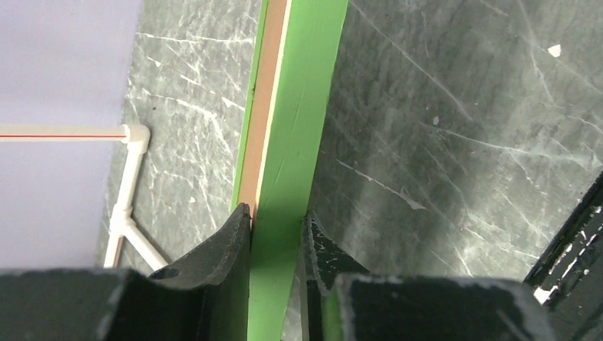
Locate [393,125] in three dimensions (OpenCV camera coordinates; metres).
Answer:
(0.099, -0.049, 0.359)

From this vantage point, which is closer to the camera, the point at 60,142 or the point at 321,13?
the point at 321,13

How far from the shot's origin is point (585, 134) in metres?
0.272

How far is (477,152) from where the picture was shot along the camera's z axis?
1.036 feet

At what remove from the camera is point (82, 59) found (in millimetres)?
578

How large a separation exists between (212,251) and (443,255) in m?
0.306

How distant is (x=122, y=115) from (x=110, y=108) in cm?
2.4

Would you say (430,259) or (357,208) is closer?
(430,259)

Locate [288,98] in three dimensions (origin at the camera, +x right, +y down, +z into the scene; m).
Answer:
(-0.005, -0.027, 0.125)

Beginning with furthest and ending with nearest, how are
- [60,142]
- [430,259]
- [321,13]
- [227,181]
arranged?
1. [60,142]
2. [227,181]
3. [430,259]
4. [321,13]

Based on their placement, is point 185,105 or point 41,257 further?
point 41,257

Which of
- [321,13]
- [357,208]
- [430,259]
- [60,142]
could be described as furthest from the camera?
[60,142]

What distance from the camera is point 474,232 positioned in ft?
1.054

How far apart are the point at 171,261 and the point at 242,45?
398mm

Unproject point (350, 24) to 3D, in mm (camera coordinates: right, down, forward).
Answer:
(55, -166, 380)

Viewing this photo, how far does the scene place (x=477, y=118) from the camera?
31.5 centimetres

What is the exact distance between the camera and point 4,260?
628mm

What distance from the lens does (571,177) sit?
0.278 meters

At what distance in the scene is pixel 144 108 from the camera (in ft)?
2.037

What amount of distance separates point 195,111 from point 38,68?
0.272m

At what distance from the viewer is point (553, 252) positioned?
28.8cm

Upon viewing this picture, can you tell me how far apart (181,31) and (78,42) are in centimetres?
18.7

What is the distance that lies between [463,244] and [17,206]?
743 millimetres
